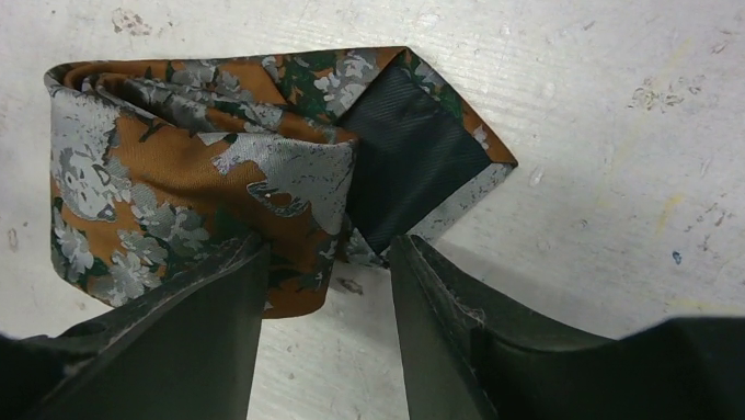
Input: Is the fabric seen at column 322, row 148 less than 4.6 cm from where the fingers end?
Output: yep
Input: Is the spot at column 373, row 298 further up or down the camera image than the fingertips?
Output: down
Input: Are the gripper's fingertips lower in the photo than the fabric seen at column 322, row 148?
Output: yep
